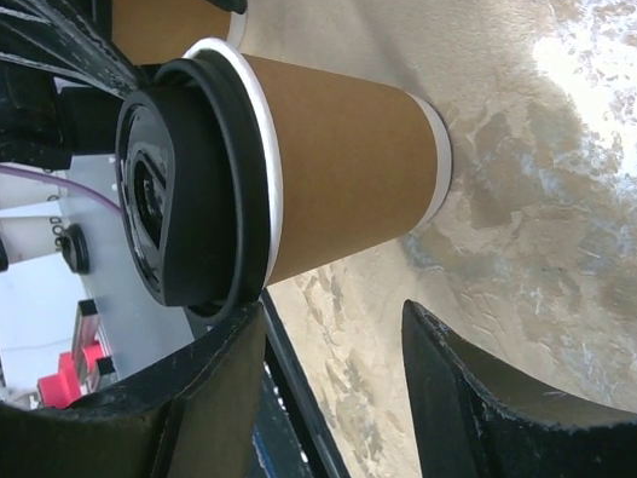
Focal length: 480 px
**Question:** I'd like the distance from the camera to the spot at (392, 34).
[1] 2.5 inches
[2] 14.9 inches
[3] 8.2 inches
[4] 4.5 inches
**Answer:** 3

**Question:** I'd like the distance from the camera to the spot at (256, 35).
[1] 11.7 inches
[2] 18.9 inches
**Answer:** 1

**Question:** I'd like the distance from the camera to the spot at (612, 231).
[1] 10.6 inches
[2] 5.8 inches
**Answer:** 2

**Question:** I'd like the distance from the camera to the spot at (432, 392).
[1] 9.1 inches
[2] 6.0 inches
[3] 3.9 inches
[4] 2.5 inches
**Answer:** 3

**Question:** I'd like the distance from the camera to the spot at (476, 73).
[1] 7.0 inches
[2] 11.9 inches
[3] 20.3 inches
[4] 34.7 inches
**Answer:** 1

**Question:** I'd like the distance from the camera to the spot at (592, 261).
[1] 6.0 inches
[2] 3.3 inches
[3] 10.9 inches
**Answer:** 1

